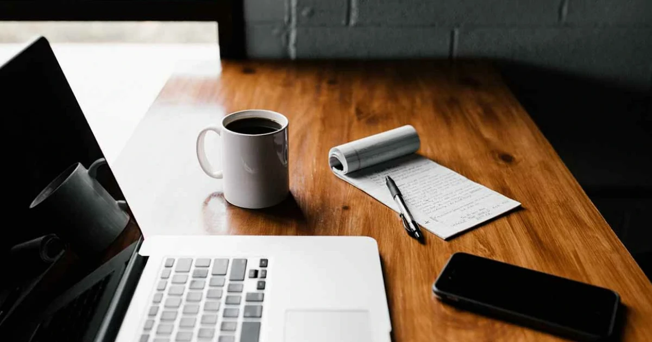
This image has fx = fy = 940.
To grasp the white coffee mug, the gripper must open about nine centimetres.
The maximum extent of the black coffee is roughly six centimetres.
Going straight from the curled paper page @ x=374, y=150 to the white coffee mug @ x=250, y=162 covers eighteen centimetres.
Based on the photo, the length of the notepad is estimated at nineteen centimetres.
